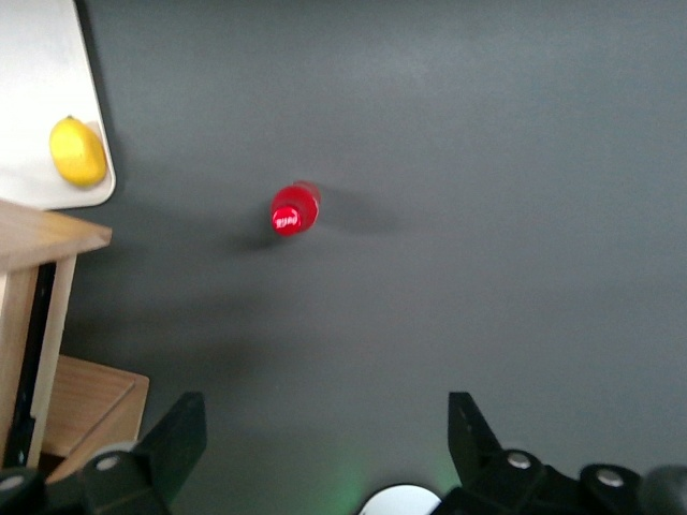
I'm about to grab the yellow lemon seen at (77, 150). How wide is it (centimeters)? -> ~6 cm
